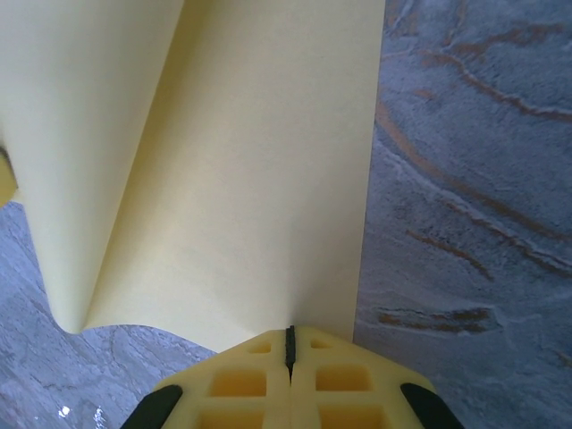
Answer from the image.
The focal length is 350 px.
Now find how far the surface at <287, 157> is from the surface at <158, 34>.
Around 0.038 metres.

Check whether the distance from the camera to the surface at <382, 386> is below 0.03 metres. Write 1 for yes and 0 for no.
0

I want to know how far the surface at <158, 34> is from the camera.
Roughly 0.075 metres.

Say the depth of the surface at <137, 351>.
0.136 metres, roughly.

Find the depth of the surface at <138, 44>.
It's 0.074 metres away.

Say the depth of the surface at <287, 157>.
It's roughly 0.080 metres from the lens.

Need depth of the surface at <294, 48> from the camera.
Roughly 0.072 metres from the viewpoint.

